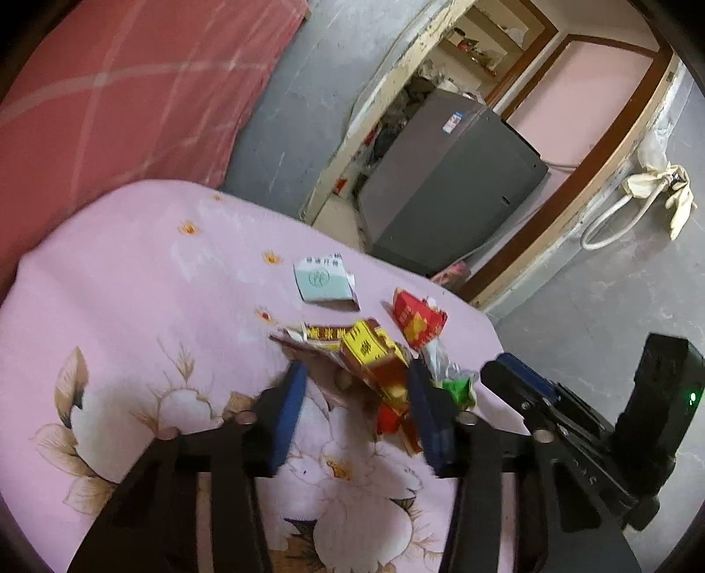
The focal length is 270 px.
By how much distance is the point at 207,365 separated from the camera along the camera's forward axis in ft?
0.378

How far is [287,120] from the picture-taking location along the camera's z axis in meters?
0.467

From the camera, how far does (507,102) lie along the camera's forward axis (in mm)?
1234

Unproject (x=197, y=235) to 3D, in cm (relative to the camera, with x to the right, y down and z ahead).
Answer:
(-10.1, -4.0, 15.0)

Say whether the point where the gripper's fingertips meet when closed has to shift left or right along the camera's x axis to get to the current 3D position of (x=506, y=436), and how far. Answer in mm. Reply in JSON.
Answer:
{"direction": "right", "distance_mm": 50}

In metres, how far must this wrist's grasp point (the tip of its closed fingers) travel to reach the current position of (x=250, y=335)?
0.059

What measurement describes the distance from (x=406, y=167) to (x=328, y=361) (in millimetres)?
1138

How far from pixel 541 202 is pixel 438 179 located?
503mm

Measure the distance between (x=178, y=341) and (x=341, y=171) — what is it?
1.854 ft

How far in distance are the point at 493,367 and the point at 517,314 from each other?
94.1 centimetres

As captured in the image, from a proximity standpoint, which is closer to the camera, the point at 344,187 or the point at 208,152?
the point at 208,152

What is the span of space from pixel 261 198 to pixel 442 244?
865mm

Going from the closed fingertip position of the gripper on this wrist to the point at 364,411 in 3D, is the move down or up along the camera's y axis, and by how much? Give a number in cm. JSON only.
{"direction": "down", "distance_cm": 3.3}

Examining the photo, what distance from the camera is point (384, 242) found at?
3.836 ft

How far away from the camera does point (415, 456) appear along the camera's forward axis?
143 mm

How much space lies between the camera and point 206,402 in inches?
4.09

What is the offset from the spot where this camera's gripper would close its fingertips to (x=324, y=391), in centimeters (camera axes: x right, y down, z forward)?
(-1.6, 1.9, 1.6)

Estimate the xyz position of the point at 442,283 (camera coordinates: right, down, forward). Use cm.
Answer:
(42.3, -6.8, 125.2)

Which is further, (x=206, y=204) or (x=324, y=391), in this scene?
(x=206, y=204)

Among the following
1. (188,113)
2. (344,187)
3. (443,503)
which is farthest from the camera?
(344,187)

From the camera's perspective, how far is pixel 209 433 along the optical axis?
6.9 centimetres

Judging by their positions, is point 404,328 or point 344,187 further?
point 344,187

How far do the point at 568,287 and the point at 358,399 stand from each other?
95.7 centimetres

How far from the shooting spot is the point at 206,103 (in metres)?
0.220

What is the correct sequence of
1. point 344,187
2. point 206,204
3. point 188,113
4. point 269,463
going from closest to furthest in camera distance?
point 269,463, point 206,204, point 188,113, point 344,187

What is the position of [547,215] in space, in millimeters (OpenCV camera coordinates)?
(682, -288, 740)

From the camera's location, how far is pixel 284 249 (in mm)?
201
